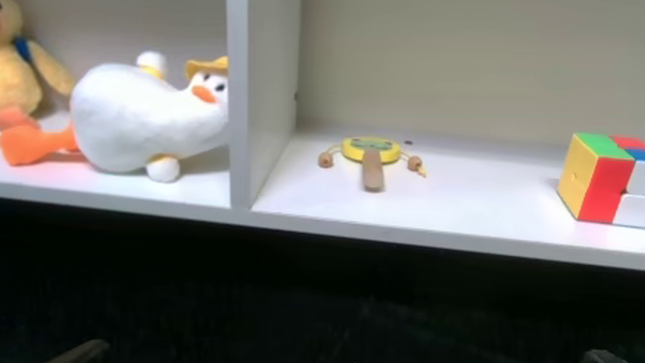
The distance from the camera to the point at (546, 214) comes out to 33.4 cm.
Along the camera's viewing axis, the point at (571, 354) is 32.7 cm out.
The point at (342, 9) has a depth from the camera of 44.6 cm.
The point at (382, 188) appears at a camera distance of 35.5 cm.
